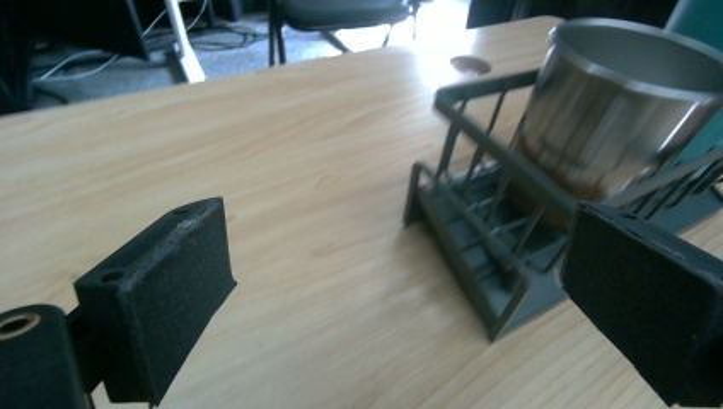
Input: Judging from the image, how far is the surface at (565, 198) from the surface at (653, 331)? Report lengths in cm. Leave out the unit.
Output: 7.2
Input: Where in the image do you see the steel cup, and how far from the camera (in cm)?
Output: (606, 111), 15.1cm
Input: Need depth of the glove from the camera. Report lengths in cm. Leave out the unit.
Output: Glove not found
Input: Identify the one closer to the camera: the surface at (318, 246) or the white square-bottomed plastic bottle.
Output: Not in view
